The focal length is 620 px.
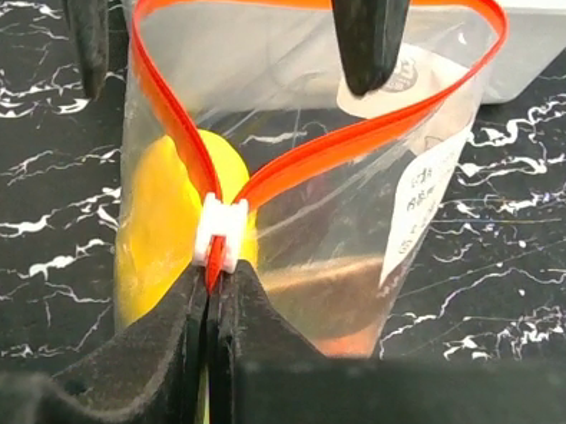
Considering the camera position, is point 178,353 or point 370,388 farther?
point 178,353

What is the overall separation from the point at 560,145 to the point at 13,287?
1.667ft

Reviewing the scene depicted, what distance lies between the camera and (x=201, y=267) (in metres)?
0.128

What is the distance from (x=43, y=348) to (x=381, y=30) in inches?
12.06

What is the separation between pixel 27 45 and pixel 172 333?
0.472m

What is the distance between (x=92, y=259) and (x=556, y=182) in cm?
41.8

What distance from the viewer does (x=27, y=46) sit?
498 millimetres

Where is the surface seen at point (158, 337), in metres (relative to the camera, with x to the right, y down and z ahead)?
(-0.019, 0.019, 0.095)

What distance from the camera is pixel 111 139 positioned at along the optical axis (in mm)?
466

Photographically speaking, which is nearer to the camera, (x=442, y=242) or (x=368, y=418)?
(x=368, y=418)

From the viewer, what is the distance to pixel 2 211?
40.6 cm

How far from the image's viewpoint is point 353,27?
14.4 centimetres

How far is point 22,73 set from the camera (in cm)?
47.9

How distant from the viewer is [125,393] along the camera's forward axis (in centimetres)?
7.2

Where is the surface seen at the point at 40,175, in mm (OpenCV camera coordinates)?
(-172, -26, 431)

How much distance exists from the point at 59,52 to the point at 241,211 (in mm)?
433

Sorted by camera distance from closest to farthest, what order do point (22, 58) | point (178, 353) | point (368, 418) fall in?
point (368, 418) → point (178, 353) → point (22, 58)

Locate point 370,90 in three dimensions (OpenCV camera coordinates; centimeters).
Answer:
(2.0, -2.7, 14.2)

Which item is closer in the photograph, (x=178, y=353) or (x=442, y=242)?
(x=178, y=353)

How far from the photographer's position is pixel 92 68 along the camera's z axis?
0.390 feet

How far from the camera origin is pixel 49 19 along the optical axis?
0.522 metres

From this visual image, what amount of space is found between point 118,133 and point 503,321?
12.73 inches

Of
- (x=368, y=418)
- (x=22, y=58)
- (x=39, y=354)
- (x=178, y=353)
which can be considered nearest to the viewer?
(x=368, y=418)
